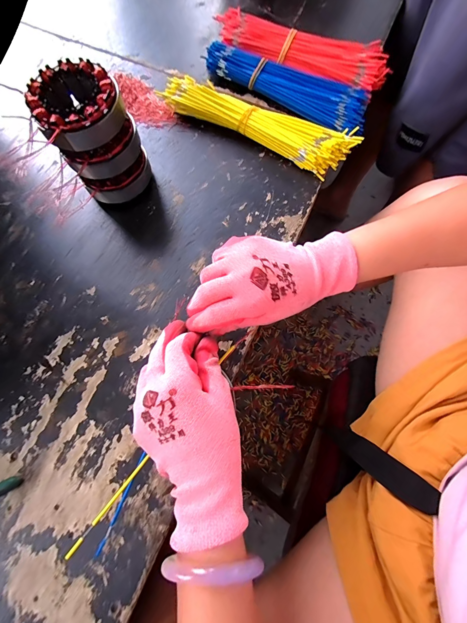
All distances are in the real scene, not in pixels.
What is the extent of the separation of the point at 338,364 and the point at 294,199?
0.622 meters

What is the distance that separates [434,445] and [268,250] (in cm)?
28.1

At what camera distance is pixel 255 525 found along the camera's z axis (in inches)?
29.55

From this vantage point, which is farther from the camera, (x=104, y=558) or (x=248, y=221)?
(x=248, y=221)

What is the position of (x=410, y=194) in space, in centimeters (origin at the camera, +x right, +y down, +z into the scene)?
(26.2, -17.3, 41.9)

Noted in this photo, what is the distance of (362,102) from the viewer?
1.311ft

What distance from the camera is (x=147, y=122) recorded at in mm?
407

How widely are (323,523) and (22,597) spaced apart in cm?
32.9

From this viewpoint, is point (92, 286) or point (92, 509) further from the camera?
point (92, 286)

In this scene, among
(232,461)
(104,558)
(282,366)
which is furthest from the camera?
(282,366)

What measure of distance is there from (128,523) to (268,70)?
1.902ft

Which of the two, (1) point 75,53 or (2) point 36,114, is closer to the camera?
(2) point 36,114

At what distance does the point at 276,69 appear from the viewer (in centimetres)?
41.0

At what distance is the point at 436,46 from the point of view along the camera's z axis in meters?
0.417

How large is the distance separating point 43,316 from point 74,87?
246 millimetres

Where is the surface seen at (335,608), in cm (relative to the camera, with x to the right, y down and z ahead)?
(10.5, 30.8, 29.3)

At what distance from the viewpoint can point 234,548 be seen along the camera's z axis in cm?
19.1

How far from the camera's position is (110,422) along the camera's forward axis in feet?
0.946

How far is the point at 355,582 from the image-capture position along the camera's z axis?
0.296 meters

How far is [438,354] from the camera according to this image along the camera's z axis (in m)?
0.380

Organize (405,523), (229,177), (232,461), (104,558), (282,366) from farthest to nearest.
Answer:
(282,366) > (229,177) > (405,523) > (104,558) > (232,461)

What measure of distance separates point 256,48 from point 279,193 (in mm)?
245

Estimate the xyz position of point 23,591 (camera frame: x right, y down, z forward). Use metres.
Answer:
(-0.183, 0.244, 0.247)
